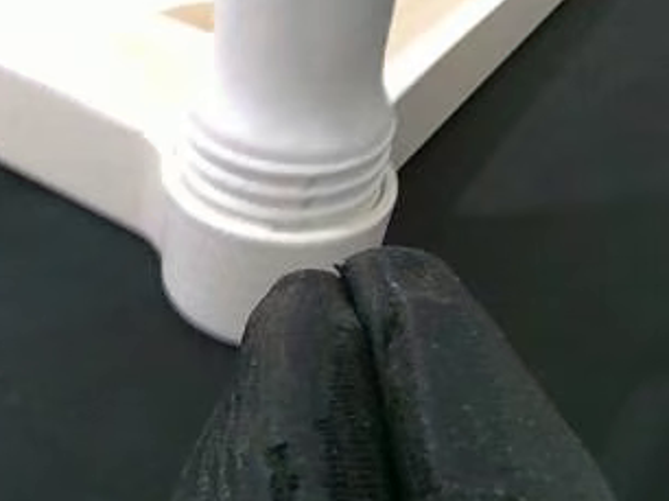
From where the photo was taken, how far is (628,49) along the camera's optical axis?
0.40 metres

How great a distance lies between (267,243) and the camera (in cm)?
18.9

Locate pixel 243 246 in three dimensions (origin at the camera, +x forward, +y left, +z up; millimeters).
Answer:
(190, 19, 1)

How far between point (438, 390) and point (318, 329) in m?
0.01

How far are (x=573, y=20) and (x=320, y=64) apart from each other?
27.8 centimetres

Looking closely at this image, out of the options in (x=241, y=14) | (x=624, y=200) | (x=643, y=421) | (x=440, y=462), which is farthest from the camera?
(x=624, y=200)

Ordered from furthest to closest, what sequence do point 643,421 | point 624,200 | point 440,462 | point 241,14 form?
point 624,200
point 643,421
point 241,14
point 440,462

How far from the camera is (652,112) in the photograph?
1.159 feet

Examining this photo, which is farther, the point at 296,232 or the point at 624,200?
the point at 624,200

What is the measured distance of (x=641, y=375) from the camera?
232mm

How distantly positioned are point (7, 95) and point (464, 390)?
0.20 metres

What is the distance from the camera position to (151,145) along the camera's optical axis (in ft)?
0.70

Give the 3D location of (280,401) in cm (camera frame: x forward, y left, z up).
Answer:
(6.8, 0.4, -1.1)

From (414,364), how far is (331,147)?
0.12 m

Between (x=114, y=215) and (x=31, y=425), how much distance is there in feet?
0.22

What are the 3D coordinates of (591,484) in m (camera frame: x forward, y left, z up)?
(0.066, -0.018, -0.017)

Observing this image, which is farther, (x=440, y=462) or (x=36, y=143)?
(x=36, y=143)

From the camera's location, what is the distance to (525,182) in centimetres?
29.5

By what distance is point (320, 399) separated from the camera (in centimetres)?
6.9

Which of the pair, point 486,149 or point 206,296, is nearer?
point 206,296

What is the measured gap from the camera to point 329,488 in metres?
0.06

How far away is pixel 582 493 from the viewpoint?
0.209 ft

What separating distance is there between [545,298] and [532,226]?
32 millimetres
